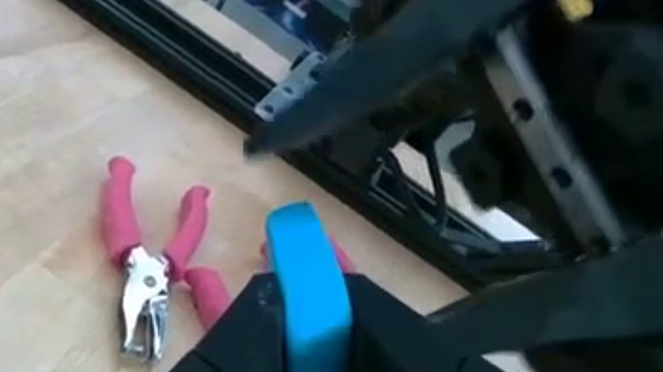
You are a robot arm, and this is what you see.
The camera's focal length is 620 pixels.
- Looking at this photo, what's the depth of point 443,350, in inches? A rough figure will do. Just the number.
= 3
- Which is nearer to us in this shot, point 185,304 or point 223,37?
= point 185,304
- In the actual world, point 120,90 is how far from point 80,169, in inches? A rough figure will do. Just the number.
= 4
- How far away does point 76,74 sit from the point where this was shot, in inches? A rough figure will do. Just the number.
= 17
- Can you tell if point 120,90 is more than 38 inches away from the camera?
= No.
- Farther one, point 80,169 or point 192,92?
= point 192,92
